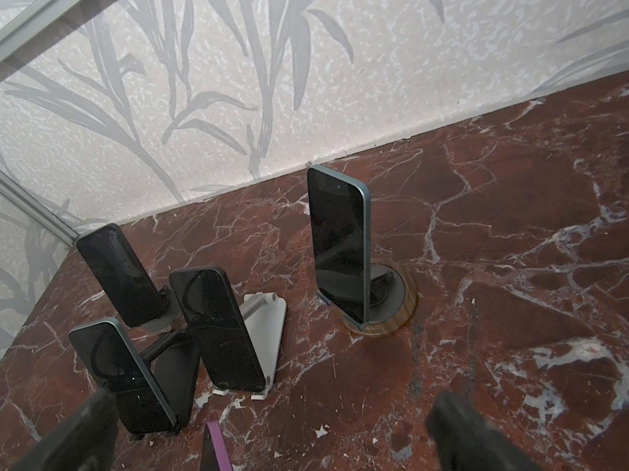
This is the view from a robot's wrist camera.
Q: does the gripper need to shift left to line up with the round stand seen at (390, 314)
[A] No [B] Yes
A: A
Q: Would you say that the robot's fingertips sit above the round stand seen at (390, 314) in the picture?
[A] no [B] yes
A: A
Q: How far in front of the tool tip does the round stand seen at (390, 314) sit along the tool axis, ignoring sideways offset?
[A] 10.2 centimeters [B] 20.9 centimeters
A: B
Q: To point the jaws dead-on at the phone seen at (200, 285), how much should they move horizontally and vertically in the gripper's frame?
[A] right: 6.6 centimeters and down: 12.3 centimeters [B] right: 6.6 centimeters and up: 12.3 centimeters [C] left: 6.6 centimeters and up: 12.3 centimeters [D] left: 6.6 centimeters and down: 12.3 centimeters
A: D
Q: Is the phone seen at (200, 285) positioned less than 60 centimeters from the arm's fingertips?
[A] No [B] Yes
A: B
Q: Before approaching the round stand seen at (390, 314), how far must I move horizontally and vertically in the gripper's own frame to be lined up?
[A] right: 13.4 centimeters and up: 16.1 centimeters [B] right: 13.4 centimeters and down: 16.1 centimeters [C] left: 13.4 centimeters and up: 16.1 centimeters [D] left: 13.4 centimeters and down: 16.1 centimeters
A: B
